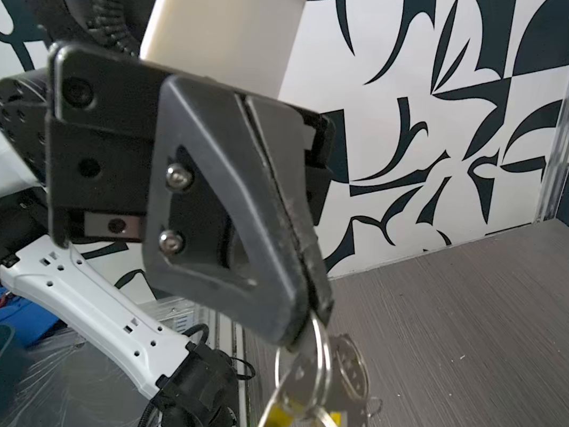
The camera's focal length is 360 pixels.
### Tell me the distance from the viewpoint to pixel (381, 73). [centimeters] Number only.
62.0

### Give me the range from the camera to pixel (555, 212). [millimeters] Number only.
763

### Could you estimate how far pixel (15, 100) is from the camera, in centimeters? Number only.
25.8

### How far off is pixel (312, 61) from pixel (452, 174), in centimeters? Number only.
36.3

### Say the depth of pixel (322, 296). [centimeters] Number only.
8.0

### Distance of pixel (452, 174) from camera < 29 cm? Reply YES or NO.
NO

